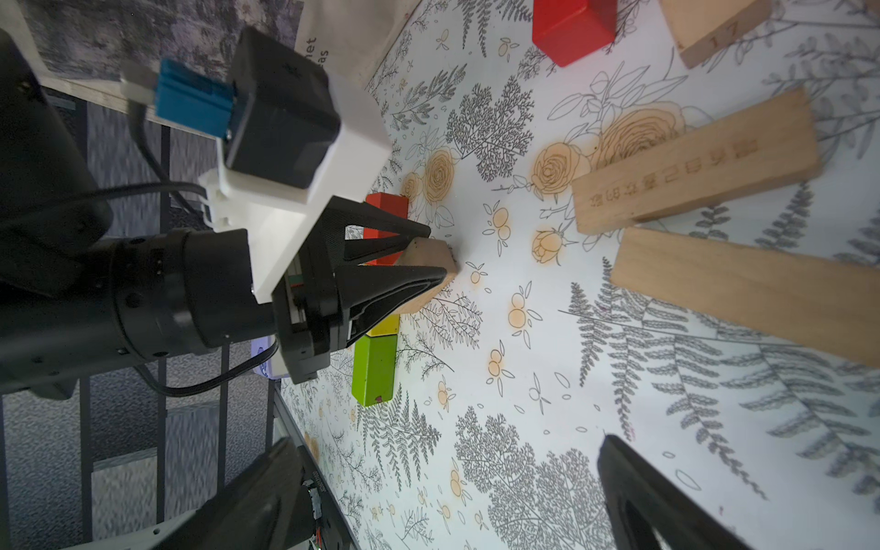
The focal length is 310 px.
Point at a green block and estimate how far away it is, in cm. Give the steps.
Location: (374, 348)
Edges: (371, 404), (376, 336)
Apparent size = √((376 − 371)² + (404 − 336)²) = 68 px
Physical size ≈ 6.1 cm
Depth = focal length × physical size ÷ apparent size = 310 × 6.1 ÷ 68 = 27.8 cm
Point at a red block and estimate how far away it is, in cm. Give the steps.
Location: (573, 25)
Edges: (532, 33), (615, 33)
Apparent size = 615 − 532 = 83 px
Physical size ≈ 3.8 cm
Depth = focal length × physical size ÷ apparent size = 310 × 3.8 ÷ 83 = 14.2 cm
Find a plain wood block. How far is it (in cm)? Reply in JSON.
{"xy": [707, 24], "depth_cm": 11.1}
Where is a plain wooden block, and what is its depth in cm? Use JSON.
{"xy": [805, 299], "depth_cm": 9.3}
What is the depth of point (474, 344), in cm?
21.7
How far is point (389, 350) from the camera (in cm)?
29.2
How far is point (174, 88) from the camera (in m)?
0.083
